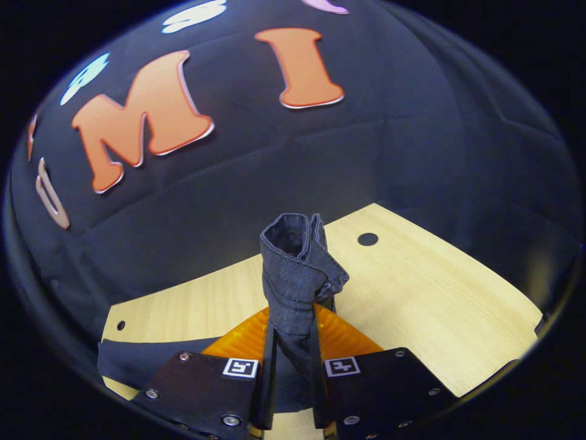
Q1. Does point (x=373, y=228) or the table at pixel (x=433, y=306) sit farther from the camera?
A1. It would be point (x=373, y=228).

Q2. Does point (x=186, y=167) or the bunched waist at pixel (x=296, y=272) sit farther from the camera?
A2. It would be point (x=186, y=167).

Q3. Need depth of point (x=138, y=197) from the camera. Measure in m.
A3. 0.373m from the camera.

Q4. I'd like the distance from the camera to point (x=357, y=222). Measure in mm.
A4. It's about 603mm away.

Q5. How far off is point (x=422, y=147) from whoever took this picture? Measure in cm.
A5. Around 53.3cm.

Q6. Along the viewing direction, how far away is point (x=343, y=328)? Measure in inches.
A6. The camera is 3.9in from point (x=343, y=328).

